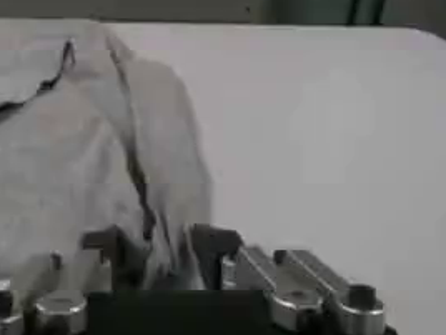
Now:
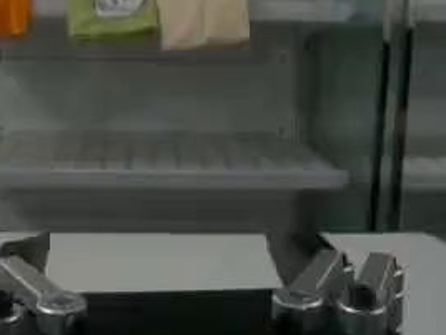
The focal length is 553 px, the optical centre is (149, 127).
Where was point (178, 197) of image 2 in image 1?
[136, 3]
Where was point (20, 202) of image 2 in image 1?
out of view
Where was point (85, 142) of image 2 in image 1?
out of view
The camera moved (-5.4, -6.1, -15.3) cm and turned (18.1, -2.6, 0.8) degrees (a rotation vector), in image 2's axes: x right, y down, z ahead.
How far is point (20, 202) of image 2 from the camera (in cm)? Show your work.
In image 1: out of view, so can't triangulate
Depth by eye ~ 156.6 cm
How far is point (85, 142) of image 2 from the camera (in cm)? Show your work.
In image 1: out of view, so can't triangulate
Depth by eye ~ 144.3 cm
